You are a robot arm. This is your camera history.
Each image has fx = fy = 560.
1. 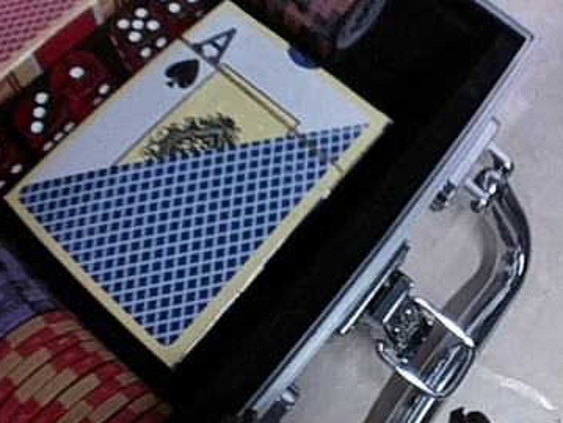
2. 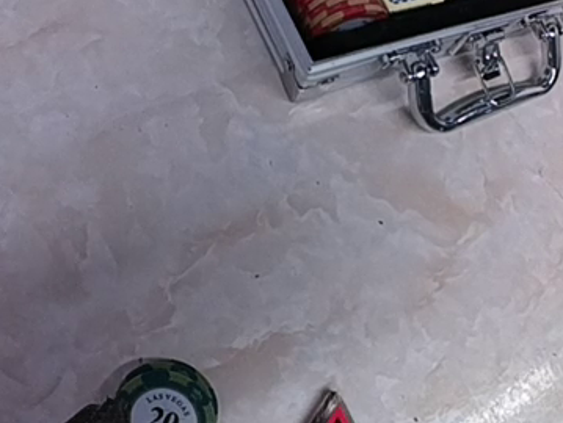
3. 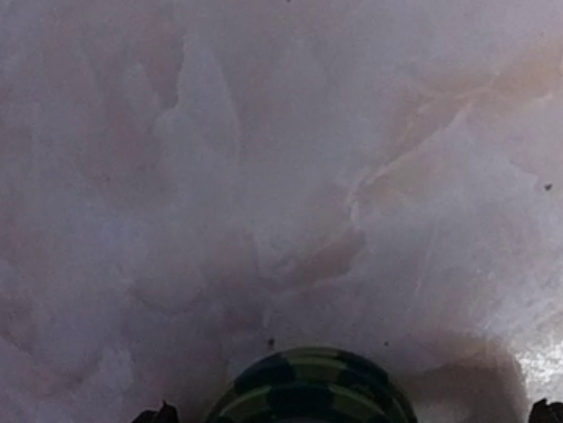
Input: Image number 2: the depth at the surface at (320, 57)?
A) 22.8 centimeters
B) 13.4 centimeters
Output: A
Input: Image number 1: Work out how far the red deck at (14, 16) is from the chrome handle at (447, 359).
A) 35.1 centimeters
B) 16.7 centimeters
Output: B
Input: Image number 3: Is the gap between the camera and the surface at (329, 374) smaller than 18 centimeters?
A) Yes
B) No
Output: A
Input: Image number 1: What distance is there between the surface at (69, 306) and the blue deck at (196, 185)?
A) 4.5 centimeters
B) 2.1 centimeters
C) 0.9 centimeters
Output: A
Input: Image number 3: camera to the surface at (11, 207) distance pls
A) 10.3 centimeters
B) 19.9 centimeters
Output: A
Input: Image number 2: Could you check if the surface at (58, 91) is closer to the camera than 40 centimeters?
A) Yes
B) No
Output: A
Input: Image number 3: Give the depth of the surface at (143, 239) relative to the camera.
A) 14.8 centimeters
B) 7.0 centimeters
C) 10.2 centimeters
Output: C
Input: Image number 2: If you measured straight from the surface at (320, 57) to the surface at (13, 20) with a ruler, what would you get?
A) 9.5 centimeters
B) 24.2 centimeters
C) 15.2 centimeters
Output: C
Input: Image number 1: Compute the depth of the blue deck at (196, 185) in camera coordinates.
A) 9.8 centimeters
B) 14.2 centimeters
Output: B
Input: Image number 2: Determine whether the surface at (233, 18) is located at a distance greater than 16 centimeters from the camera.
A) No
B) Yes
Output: B
